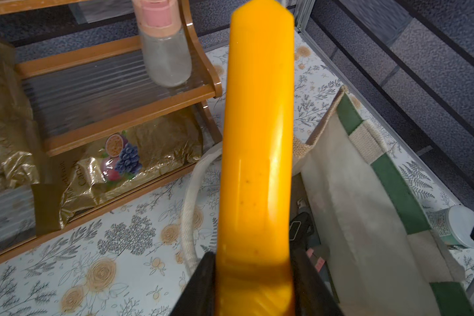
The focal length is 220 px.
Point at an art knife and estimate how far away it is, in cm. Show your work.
Location: (257, 143)
Edge pixels: (222, 164), (291, 164)
Size in the image = 291 - 222 = 69 px
Physical size ≈ 2.6 cm
Depth = focal length · physical size / size in the image = 220 · 2.6 / 69 = 8.3 cm
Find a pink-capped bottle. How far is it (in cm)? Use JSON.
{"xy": [164, 42], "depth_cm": 26.9}
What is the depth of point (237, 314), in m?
0.073
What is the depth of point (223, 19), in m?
0.585
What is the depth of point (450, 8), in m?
0.429
